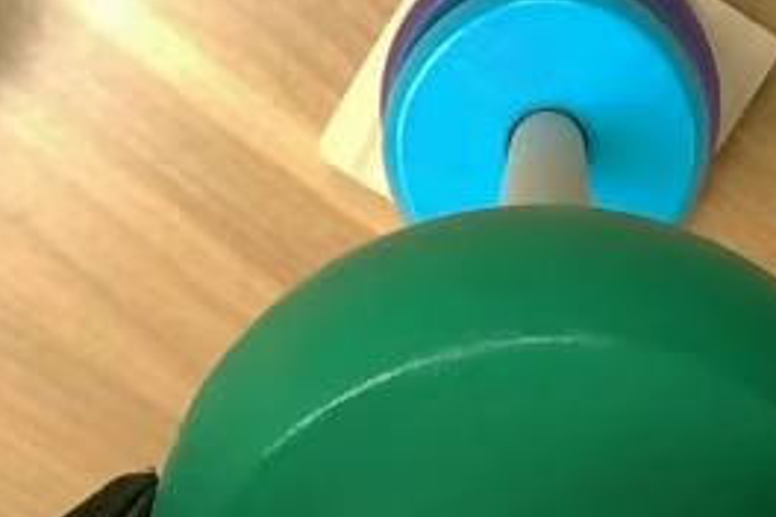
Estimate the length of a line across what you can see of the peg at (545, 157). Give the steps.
Real size: about 1.3 cm
Edges: (508, 156), (587, 159)
Size in pixels = sqrt((587 - 508)^2 + (159 - 156)^2) = 79 px
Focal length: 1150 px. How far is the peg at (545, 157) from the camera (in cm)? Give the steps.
Distance = focal length * real size / size in pixels = 1150 * 1.3 / 79 = 18.9 cm
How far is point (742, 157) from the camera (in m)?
0.299
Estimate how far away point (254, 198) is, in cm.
30.1
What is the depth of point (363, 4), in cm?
29.2
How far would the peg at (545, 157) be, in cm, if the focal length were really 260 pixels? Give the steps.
Distance = focal length * real size / size in pixels = 260 * 1.3 / 79 = 4.3 cm
